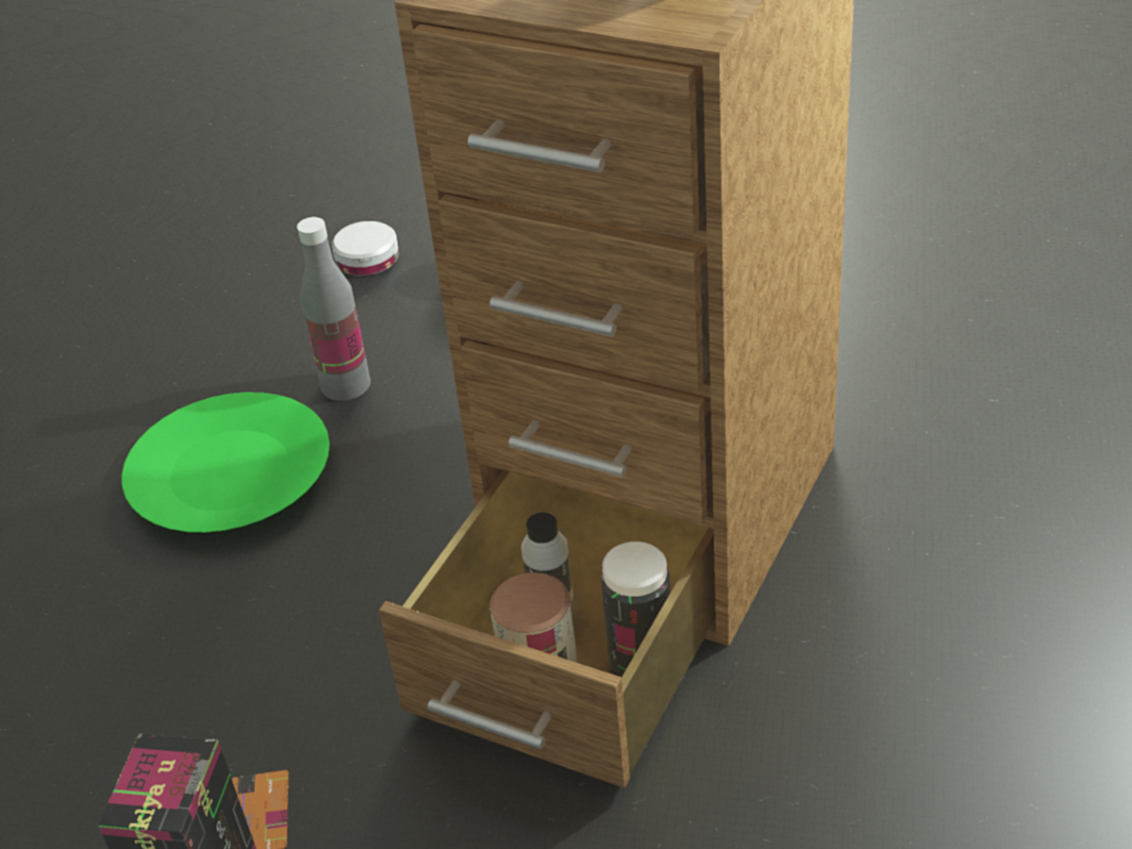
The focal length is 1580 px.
- Distance (the plate at <225, 461>, the card at <265, 807>): 0.49 m
- Distance (the jar at <631, 598>, the can at <365, 248>): 0.82 m
- Distance (the point at <539, 489>, the point at <341, 307>): 0.34 m
- Distance (the point at <44, 183>, the point at <92, 478>): 0.70 m
- Distance (the point at <546, 604>, the point at <568, 603>): 0.02 m
- the jar at <631, 598> range from camera: 1.43 m
- distance camera to the can at <365, 248>: 2.07 m
